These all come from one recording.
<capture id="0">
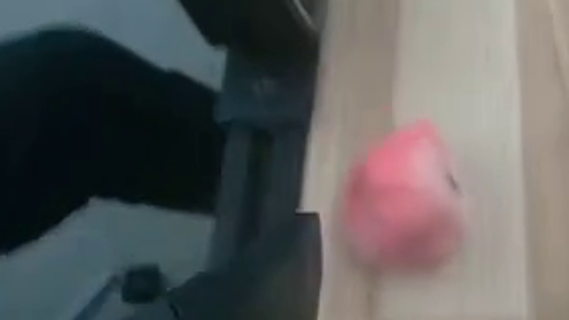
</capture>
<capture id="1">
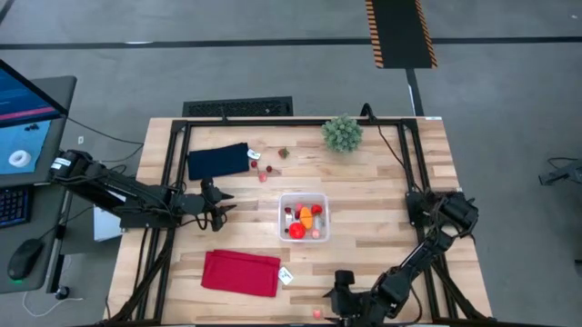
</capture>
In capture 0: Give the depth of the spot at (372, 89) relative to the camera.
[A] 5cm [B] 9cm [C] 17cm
C
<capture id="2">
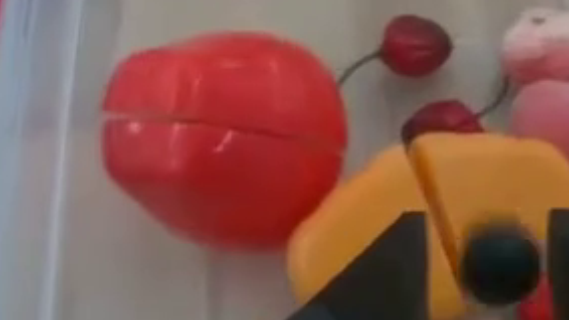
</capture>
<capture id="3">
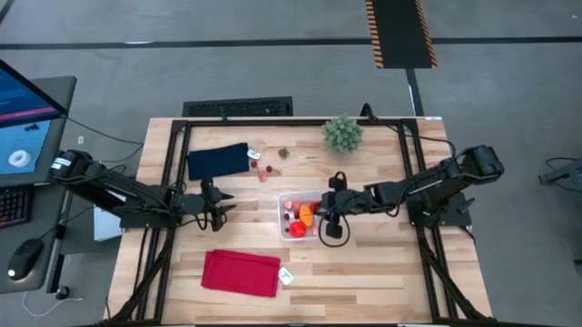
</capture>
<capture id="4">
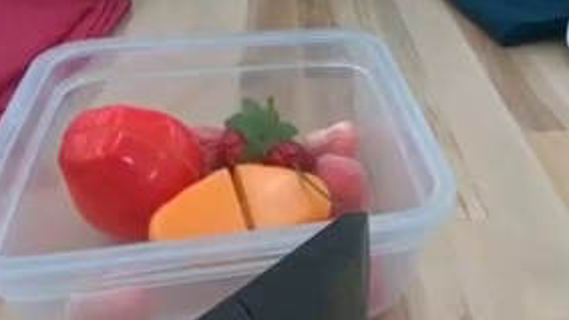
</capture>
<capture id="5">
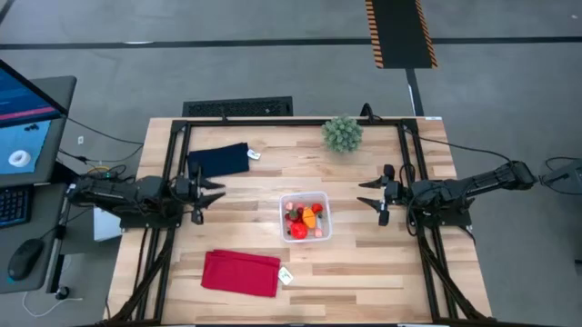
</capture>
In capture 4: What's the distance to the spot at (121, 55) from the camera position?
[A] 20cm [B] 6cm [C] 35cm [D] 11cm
C
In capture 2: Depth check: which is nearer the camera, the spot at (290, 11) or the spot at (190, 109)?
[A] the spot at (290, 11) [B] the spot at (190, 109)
B
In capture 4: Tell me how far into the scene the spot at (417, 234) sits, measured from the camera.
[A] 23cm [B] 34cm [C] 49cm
A
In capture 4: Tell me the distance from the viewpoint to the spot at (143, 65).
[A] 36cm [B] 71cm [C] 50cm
A
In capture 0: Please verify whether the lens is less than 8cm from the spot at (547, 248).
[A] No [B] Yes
A
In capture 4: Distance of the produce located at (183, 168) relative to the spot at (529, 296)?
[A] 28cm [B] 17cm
B
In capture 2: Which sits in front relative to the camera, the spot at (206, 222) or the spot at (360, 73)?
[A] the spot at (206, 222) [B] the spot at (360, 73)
A
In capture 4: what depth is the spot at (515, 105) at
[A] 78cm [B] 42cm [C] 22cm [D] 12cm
B
